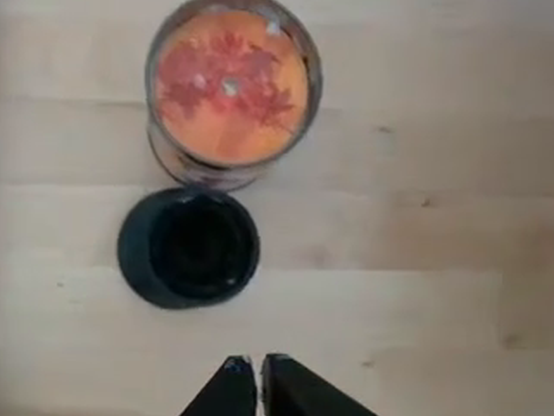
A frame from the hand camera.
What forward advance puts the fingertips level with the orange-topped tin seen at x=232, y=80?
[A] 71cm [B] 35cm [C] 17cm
[C]

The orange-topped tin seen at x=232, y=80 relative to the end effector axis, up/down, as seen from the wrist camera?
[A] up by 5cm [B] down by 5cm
[A]

